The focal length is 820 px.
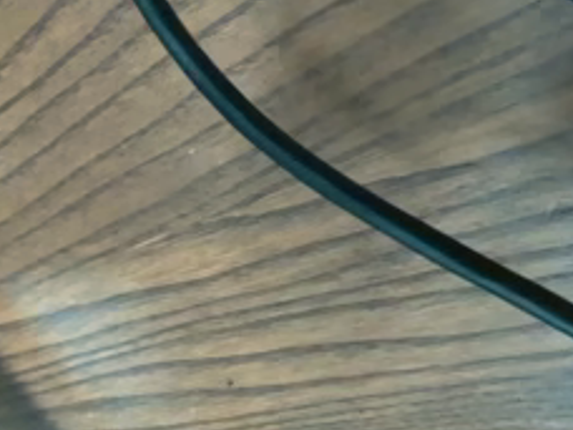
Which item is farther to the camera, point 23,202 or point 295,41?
point 23,202

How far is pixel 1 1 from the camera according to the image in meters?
0.186

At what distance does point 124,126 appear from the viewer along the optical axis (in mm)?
187

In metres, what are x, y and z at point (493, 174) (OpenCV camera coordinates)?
(0.039, -0.008, 0.153)

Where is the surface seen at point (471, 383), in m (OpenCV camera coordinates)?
(0.040, 0.037, 0.179)

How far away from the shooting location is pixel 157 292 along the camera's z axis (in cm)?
21.0

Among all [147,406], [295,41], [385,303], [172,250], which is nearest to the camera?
[295,41]

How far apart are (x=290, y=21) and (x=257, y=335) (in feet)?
0.265

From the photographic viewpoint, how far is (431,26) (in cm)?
14.4

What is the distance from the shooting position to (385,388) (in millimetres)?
190

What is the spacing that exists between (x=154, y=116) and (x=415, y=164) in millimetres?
60

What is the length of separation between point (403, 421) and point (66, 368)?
0.347 feet

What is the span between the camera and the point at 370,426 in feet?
0.652

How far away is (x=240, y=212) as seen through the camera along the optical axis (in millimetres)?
184

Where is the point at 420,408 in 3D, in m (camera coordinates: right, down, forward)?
(0.031, 0.044, 0.189)

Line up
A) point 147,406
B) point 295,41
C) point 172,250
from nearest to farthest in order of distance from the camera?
point 295,41
point 172,250
point 147,406

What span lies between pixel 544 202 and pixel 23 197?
0.436 feet

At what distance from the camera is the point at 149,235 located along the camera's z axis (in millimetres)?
200

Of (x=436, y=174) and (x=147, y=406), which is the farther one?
(x=147, y=406)

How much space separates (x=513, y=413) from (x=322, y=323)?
0.151 feet

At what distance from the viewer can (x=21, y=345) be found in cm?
24.8

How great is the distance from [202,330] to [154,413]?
41mm

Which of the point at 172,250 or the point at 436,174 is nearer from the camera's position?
the point at 436,174
